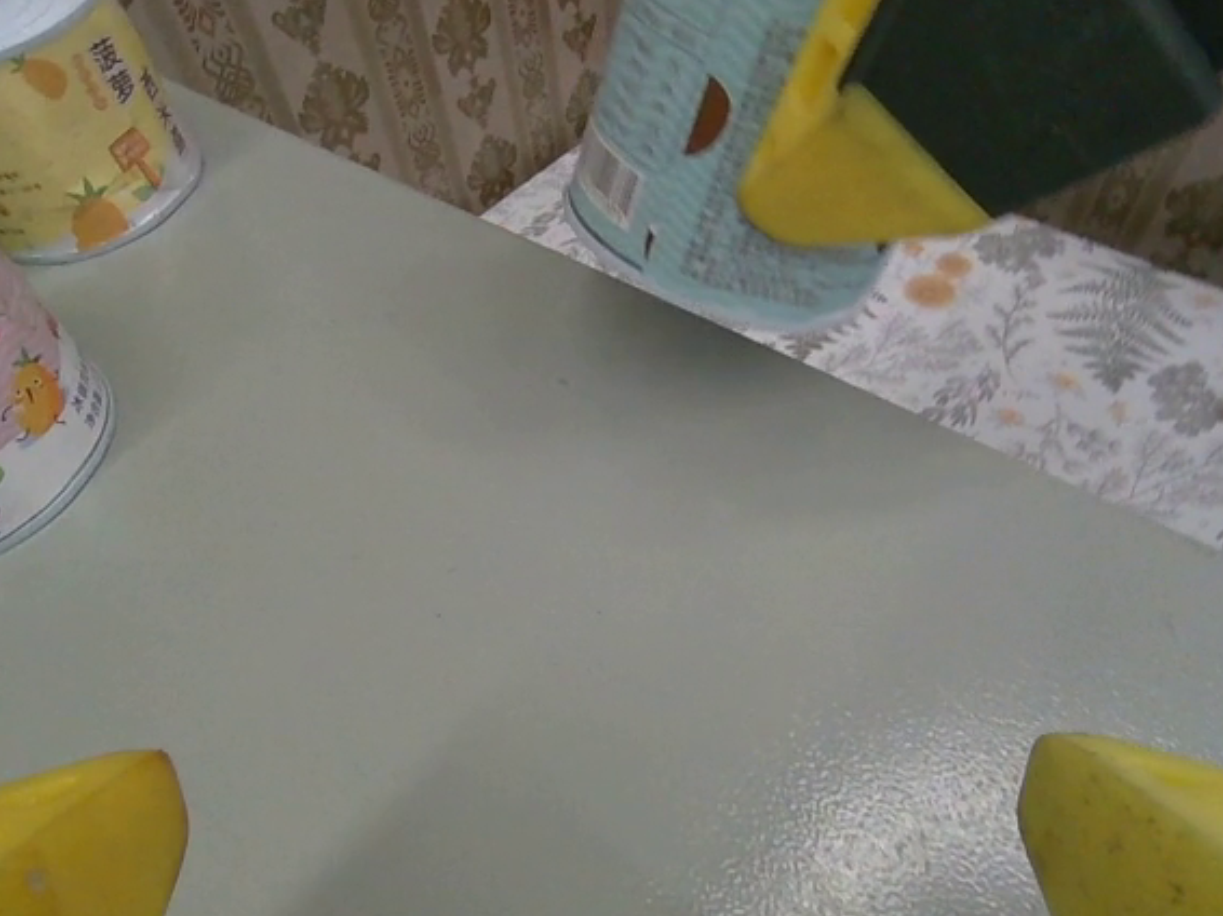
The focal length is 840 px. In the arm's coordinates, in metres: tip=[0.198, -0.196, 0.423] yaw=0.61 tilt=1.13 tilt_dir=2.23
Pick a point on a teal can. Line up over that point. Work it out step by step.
Teal can: pixel (718, 152)
Going straight down, the gripper lands at: (634, 904)
Offset right in the image ~ 0.024 m
Offset up in the image ~ 0.110 m
Image right, in the arm's axes = (cos(yaw), sin(yaw)) = (cos(0.61), sin(0.61)) = (0.820, 0.573)
Image up, in the arm's axes = (-sin(yaw), cos(yaw)) = (-0.573, 0.820)
Move = offset right * image right + offset up * image up = 0.024 * (0.820, 0.573) + 0.110 * (-0.573, 0.820) = (-0.043, 0.104) m
Target = tip + move = (0.198, -0.196) + (-0.043, 0.104) = (0.155, -0.092) m
Distance to move = sqrt((-0.043)**2 + 0.104**2) = 0.113 m
Lined up already (within 0.02 m)? 0.113 >= 0.02, so no
